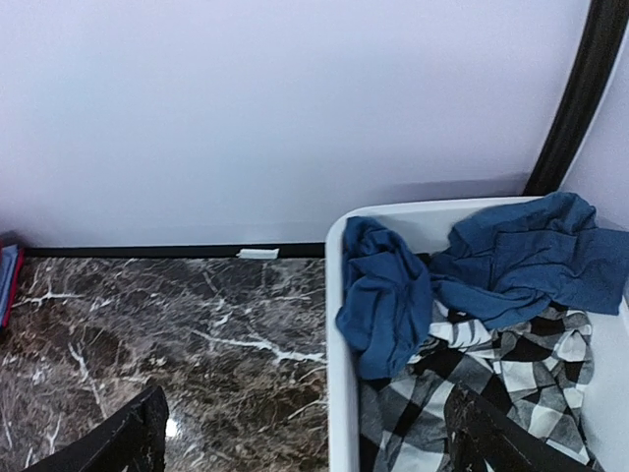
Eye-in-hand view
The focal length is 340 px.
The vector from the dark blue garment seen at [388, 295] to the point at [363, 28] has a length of 22.7 centimeters.
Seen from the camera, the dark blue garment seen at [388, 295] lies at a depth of 24.5 centimeters.
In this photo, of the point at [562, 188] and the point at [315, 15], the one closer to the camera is the point at [315, 15].
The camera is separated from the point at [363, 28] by 25.3 centimeters.
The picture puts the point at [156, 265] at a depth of 51.3 centimeters.
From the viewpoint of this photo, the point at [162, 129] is 35.4 centimeters away.
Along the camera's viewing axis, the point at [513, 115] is 30.2 centimeters out.
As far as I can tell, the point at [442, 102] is 30.6 centimeters from the camera.
